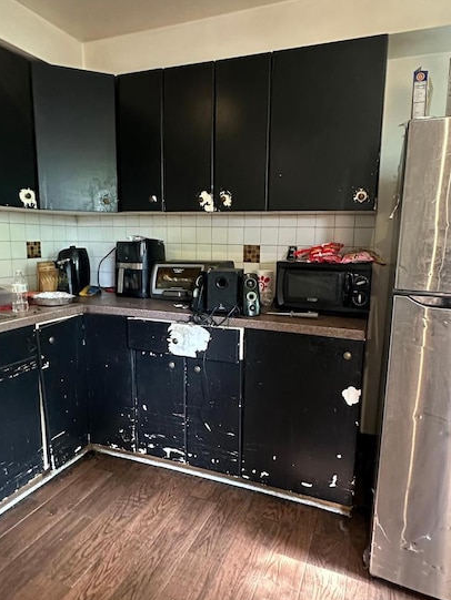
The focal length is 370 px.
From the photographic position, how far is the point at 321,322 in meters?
1.63

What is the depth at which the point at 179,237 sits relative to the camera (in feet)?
7.66

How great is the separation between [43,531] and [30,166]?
1.68m

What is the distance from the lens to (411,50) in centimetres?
177

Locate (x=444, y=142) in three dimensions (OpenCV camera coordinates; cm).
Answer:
(65, -47, 107)

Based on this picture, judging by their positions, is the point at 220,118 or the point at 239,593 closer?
the point at 239,593

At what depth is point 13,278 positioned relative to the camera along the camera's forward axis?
2.19 meters

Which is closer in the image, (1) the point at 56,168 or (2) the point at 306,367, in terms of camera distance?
(2) the point at 306,367

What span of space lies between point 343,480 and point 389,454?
0.46 meters

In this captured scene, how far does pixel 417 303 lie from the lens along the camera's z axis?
3.82 ft

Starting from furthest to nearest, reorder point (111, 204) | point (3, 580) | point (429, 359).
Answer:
point (111, 204) → point (3, 580) → point (429, 359)

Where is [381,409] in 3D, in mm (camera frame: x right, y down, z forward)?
(569, 397, 1348)

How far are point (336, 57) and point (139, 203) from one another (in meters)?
1.20

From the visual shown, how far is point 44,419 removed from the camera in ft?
6.06

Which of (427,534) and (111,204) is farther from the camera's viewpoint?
(111,204)

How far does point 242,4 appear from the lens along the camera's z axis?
6.09 feet

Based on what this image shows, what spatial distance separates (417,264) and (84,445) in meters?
1.92

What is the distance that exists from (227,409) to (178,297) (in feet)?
2.14

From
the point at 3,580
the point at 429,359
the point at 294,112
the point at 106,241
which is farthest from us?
the point at 106,241

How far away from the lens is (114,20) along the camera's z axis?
203 centimetres

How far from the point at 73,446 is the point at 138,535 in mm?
658

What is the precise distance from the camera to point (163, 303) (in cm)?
201

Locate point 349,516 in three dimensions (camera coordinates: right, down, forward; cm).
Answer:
(56, 97, 168)
